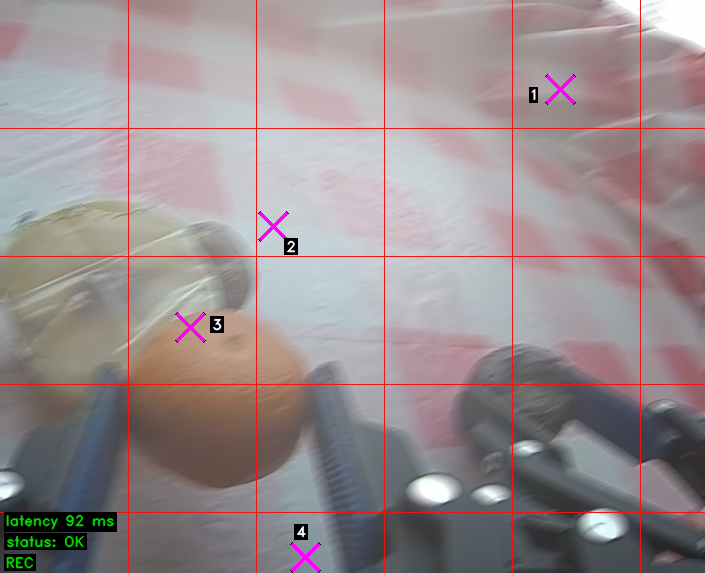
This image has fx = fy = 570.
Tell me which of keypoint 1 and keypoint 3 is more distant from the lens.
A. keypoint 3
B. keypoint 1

B

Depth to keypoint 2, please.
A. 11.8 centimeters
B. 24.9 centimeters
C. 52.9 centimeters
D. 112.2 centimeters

B

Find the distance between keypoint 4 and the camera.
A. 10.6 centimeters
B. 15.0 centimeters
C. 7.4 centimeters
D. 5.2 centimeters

B

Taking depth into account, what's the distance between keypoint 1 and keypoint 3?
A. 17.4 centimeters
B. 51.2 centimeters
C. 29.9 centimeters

B

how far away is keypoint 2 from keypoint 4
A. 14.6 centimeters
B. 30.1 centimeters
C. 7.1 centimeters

A

